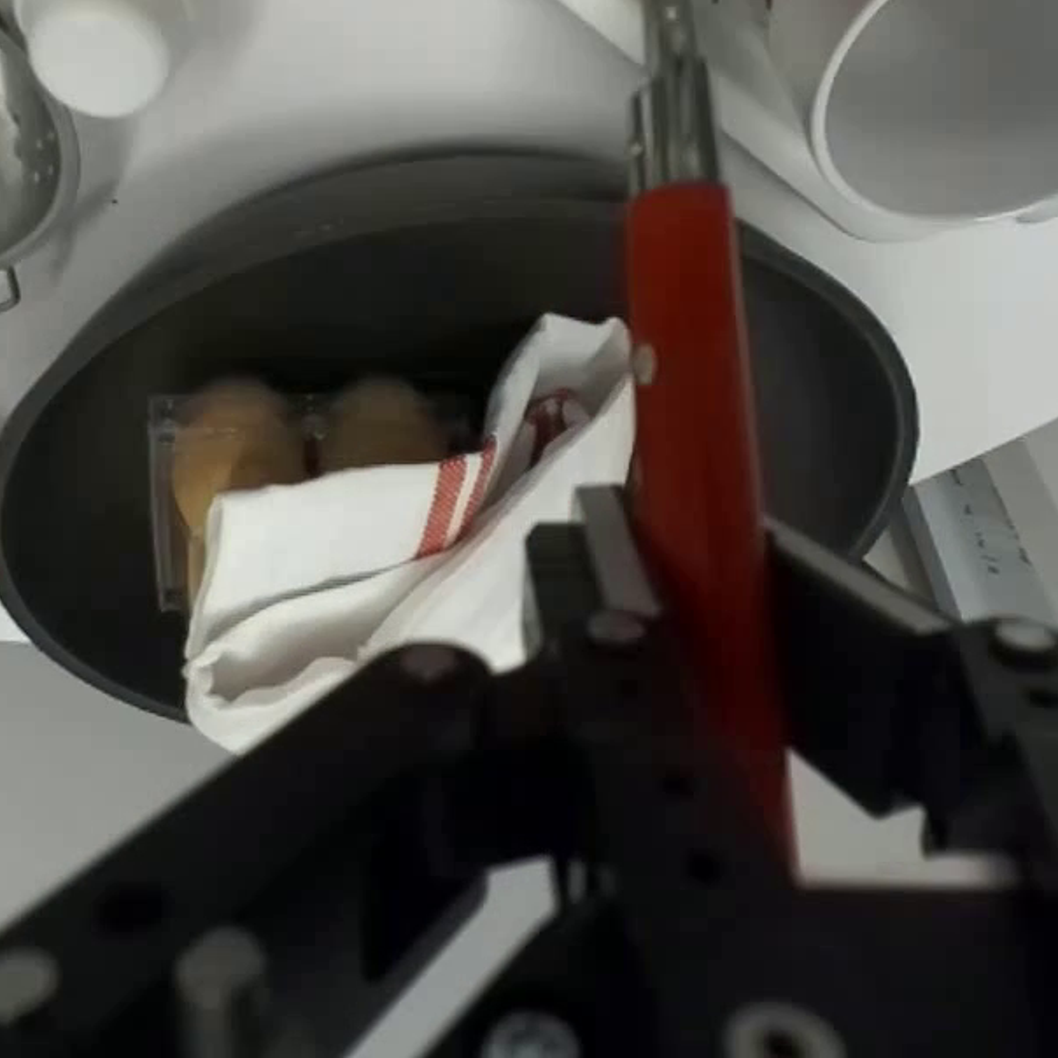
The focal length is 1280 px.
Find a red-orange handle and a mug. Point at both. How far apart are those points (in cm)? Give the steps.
Red-orange handle: pixel (696, 473), depth: about 14.9 cm
Mug: pixel (1053, 35), depth: about 28.3 cm
Offset across the image: about 14.1 cm
Depth offset = 28.3 - 14.9 = 13.4 cm
Distance = sqrt(offset across the image^2 + depth offset^2) = sqrt(14.1^2 + 13.4^2) = 19.5 cm
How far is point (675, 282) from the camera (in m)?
0.155
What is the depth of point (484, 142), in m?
0.378
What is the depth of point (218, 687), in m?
0.408
